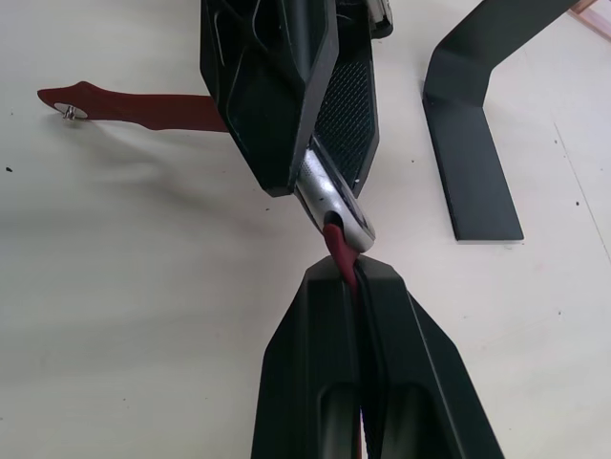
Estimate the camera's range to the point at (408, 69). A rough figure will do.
I'd say 24cm.
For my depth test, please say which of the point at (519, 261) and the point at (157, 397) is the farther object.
That's the point at (519, 261).
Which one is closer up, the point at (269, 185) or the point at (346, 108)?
Closer: the point at (269, 185)
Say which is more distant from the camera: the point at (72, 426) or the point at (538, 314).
The point at (538, 314) is further.
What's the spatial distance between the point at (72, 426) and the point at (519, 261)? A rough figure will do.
Approximately 23cm.
